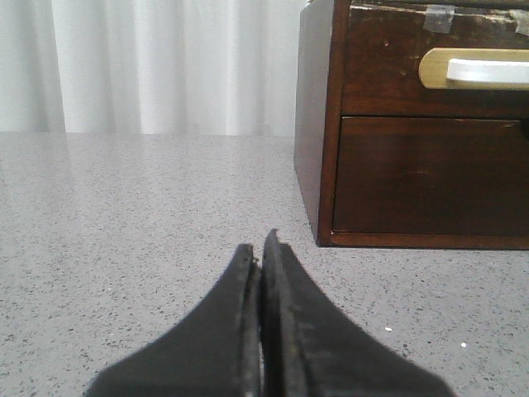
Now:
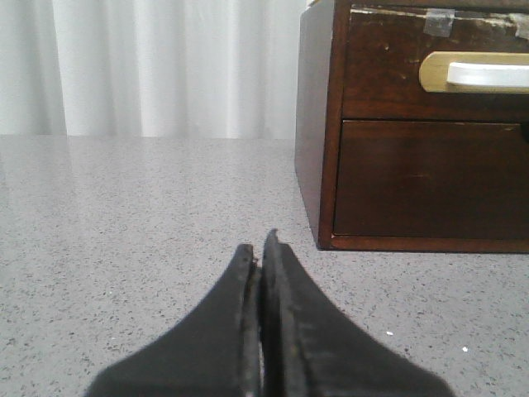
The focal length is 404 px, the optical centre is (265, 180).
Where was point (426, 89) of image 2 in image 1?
[426, 86]
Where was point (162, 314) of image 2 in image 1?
[161, 310]
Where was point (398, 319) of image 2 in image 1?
[397, 315]
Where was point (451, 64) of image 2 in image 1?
[451, 61]
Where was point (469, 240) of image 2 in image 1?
[468, 236]
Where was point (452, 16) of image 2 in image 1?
[452, 13]
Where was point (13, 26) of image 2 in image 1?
[12, 23]
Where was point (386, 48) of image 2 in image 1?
[385, 44]
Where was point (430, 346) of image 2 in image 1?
[429, 341]
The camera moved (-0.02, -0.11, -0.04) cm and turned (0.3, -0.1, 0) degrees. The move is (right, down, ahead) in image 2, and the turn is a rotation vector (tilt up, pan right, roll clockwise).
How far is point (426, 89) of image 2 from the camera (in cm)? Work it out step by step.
In image 1: (426, 86)
Lens distortion: small
With the camera's turn undone = (426, 86) rotated by (-0.3, 0.1, 0) degrees = (427, 88)
Disparity in x = 427 - 426 = 1 px, too small to triangulate
Estimated depth ≈ 30.7 cm
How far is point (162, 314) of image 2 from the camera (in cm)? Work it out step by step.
In image 1: (161, 310)
Lens distortion: small
With the camera's turn undone = (161, 310) rotated by (-0.3, 0.1, 0) degrees = (162, 312)
Disparity in y = 312 - 314 = -2 px, too small to triangulate
Estimated depth ≈ 26.6 cm
